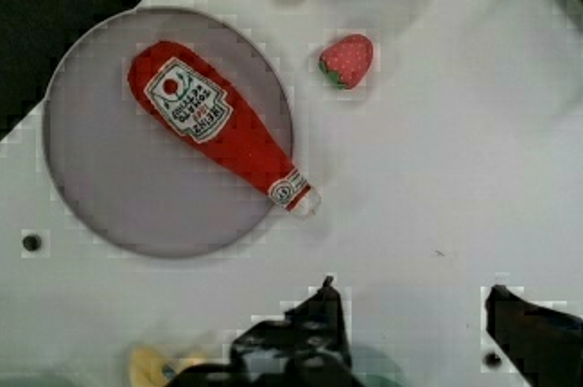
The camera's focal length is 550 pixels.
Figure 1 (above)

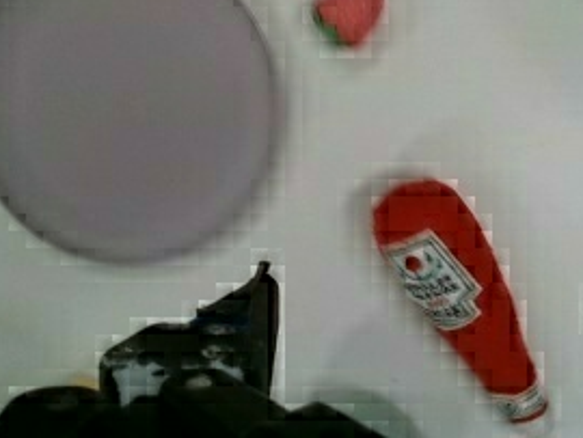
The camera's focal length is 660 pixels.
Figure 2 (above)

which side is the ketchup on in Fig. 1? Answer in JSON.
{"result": "left"}
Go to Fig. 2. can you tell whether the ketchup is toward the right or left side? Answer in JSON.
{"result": "right"}
